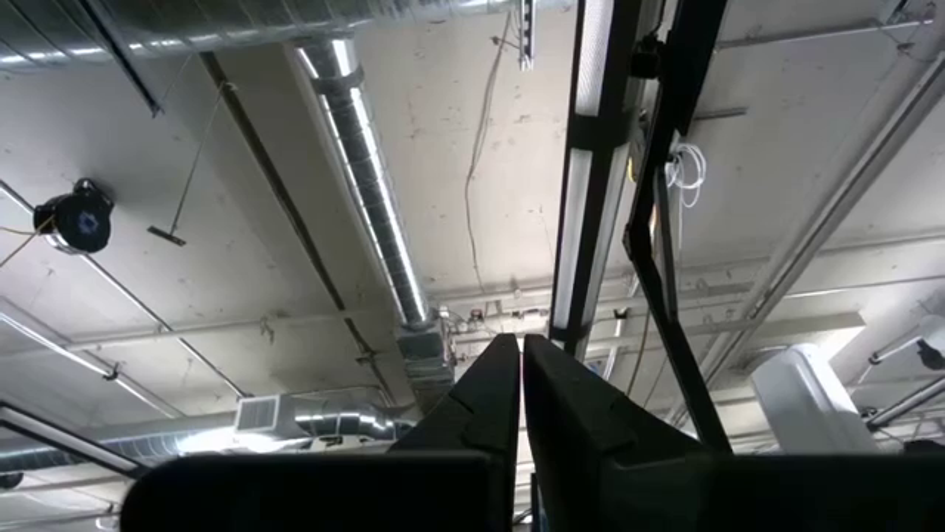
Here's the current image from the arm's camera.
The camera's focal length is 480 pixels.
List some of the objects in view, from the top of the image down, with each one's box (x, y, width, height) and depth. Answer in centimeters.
1. black metal frame: [623, 0, 108, 452]; 81.5 cm
2. metal ceiling pipe: [716, 15, 219, 35]; 171.3 cm
3. silver metal duct: [297, 37, 134, 293]; 140.2 cm
4. black round spotlight: [32, 179, 82, 75]; 189.1 cm
5. metal ceiling pipe: [433, 232, 512, 75]; 258.4 cm
6. white air vent: [235, 396, 69, 43]; 308.0 cm
7. silver metal duct: [0, 399, 413, 75]; 310.4 cm
8. metal ceiling pipe: [0, 412, 235, 61]; 309.9 cm

